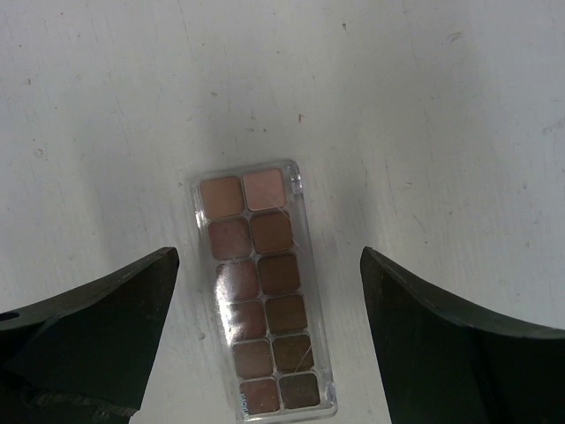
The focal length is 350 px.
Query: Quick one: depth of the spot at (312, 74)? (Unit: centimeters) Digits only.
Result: 16
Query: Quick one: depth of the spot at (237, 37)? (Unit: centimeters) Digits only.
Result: 16
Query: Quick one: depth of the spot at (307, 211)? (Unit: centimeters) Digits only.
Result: 17
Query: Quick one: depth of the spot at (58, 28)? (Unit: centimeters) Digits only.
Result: 16
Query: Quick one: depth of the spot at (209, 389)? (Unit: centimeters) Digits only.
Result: 18
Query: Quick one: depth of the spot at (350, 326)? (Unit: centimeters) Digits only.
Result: 18
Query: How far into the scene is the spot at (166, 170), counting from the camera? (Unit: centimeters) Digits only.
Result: 17
